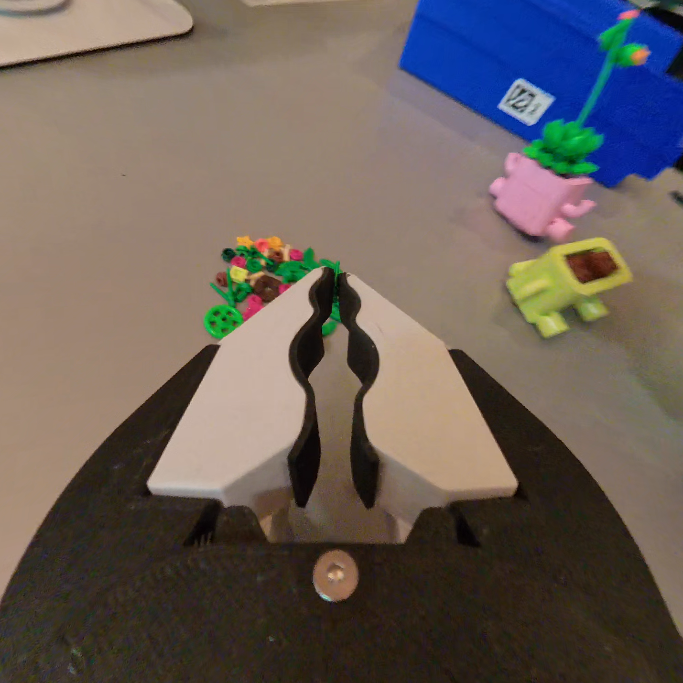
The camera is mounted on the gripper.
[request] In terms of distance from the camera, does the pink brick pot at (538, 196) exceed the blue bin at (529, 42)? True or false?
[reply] False
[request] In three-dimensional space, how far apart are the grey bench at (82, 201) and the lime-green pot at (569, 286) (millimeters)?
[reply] 280 mm
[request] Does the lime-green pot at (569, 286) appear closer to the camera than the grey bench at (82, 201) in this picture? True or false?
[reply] False
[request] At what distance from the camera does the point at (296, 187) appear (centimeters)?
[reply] 25.6 cm
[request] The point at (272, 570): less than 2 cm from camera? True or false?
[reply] False
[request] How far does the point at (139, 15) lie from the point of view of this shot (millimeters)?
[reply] 285 mm
